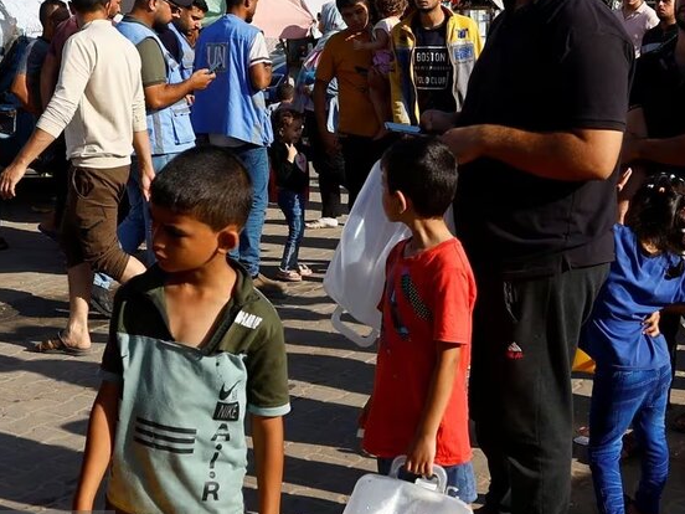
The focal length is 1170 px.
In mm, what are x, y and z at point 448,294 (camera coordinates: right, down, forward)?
(288, 103, 3180)

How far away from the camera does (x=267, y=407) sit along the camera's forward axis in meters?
2.68

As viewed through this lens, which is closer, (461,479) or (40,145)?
(461,479)

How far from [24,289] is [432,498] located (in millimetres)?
5750

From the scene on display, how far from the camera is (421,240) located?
3.32 metres

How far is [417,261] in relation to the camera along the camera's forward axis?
3.29 meters

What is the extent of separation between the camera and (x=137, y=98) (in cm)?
645

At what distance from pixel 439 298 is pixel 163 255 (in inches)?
35.1

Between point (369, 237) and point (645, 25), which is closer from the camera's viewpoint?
point (369, 237)

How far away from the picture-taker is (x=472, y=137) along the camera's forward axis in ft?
11.0

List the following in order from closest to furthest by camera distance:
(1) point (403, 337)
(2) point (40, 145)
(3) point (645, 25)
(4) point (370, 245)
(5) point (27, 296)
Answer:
1. (1) point (403, 337)
2. (4) point (370, 245)
3. (2) point (40, 145)
4. (5) point (27, 296)
5. (3) point (645, 25)

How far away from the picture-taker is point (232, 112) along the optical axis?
7.29 metres

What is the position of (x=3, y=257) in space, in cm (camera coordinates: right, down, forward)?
(-268, 1, 930)

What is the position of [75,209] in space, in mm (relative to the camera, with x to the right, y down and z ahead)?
(-1430, -255, 6288)

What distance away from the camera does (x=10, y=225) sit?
10887 millimetres

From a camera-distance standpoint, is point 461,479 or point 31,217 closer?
point 461,479

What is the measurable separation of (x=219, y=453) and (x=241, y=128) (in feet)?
15.9

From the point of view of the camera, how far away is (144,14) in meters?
7.17

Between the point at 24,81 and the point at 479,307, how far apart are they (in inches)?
212

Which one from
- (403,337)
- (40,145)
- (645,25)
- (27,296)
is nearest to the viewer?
(403,337)

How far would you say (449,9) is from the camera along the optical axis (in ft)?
22.4

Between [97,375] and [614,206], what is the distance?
3.44 m

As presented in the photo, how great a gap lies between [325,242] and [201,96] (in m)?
2.58
